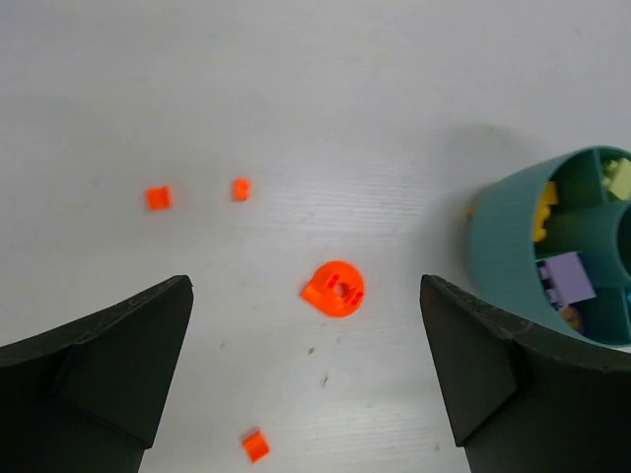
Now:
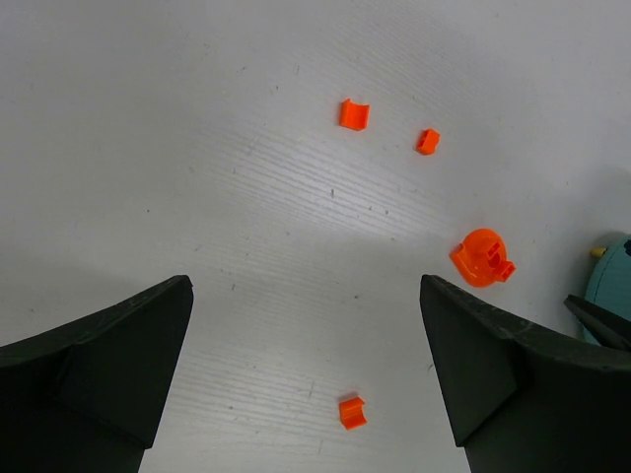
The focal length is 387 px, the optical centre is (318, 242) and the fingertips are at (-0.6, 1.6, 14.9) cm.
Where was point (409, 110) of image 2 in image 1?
[211, 171]
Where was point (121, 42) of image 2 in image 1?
out of view
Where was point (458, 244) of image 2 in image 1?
[308, 281]
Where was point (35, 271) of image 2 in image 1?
out of view
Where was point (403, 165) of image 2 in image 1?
[226, 217]
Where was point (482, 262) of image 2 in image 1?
[335, 295]
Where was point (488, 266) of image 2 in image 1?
[342, 298]
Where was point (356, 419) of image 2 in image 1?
[260, 451]
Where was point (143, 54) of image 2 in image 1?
out of view
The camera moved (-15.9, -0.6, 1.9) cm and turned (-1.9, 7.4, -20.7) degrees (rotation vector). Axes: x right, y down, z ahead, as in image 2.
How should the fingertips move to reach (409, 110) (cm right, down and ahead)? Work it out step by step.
Same point in image 1: (211, 171)
Lens distortion: small
With the camera's turn undone = (211, 171) rotated by (1.9, -7.4, 20.7) degrees = (192, 111)
Disparity in x = 192 - 409 = -217 px
Pixels from centre = 192 - 318 = -126 px
Depth = (focal length * move right - pixels from centre * move ahead) / disparity = (387 * (-15.9) - (-126) * 1.9) / (-217) = (-6153.3 - (-239.4)) / (-217) = -5913.9 / (-217) = 27.3 cm
Right of the camera = (x - centre x) * depth / focal length = (409 - 318) * 27.3 / 387 = 6.4 cm
Down from the camera = (y - centre y) * depth / focal length = (110 - 242) * 27.3 / 387 = -9.3 cm
From the fingertips = (right, down, depth) - fingertips = (6.4, -9.3, 27.3) - (-0.6, 1.6, 14.9) = (7.0, -10.9, 12.4) cm
Between the fingers? no
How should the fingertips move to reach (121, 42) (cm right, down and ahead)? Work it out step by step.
Same point in image 1: out of view, so can't triangulate
Depth: about 20.4 cm
Right of the camera: about -10.5 cm
Down from the camera: about -10.7 cm
From the fingertips = (right, down, depth) - fingertips = (-10.5, -10.7, 20.4) - (-0.6, 1.6, 14.9) = (-9.9, -12.3, 5.5) cm
Between the fingers? no
